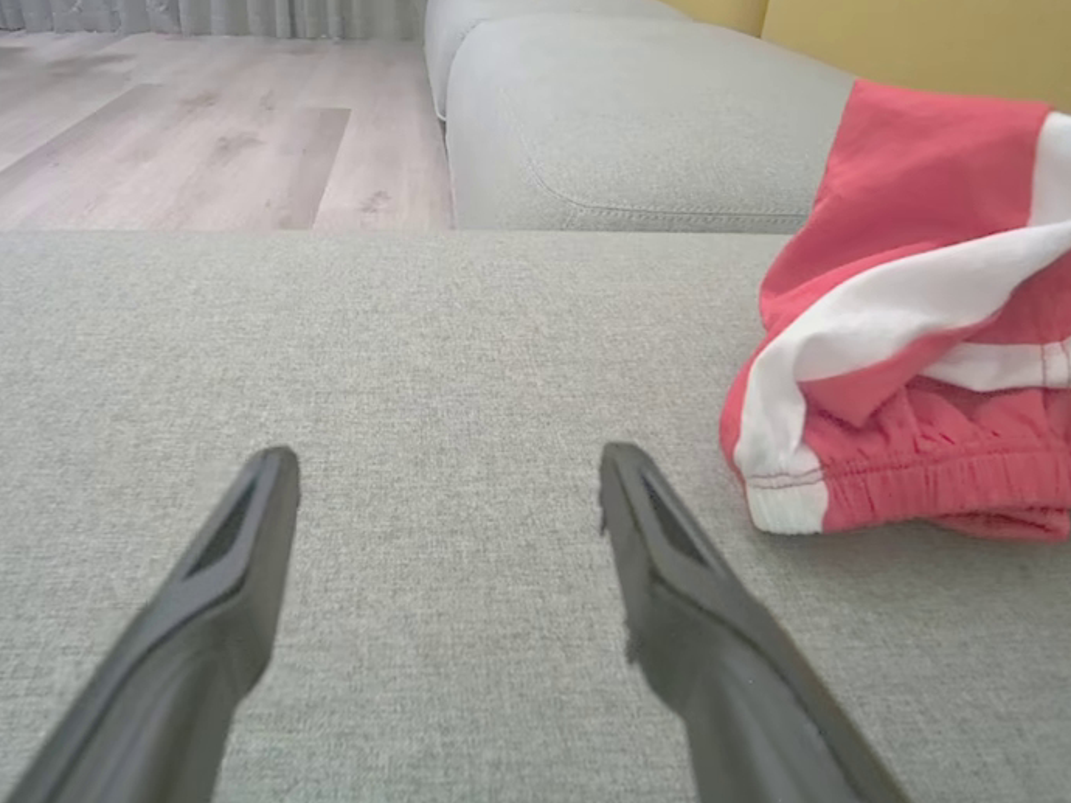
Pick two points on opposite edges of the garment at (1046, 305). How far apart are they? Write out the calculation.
Actual size ≈ 10.8 cm
Edge pixels: (1041, 538), (1051, 111)
Size in the image = √((1051 - 1041)² + (538 - 111)²) = 427 px
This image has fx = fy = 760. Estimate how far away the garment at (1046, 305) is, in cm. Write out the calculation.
Distance from the camera = focal length × actual size / size in the image = 760 × 10.8 / 427 = 19.2 cm
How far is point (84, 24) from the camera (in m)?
3.334
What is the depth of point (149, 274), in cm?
35.8
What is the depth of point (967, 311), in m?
0.183
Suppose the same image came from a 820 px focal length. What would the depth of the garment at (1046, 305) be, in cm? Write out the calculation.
Distance from the camera = focal length × actual size / size in the image = 820 × 10.8 / 427 = 20.7 cm
